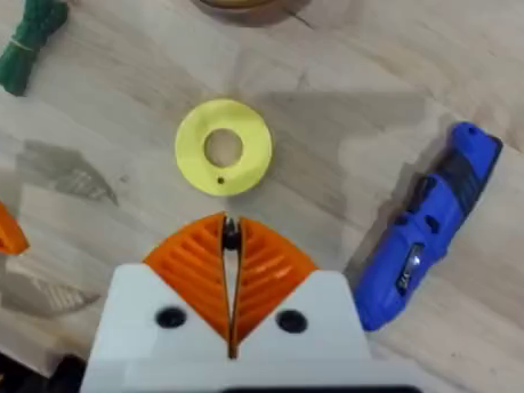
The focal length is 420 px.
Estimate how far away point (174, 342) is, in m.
0.124
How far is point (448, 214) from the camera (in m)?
0.359
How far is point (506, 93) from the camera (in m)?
0.372
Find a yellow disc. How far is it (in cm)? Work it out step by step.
Pixel: (223, 145)
Endpoints: (175, 147), (271, 147)
Size in the image = 271 - 175 = 96 px
Physical size ~ 8.8 cm
Depth = focal length * physical size / size in the image = 420 * 8.8 / 96 = 38.5 cm
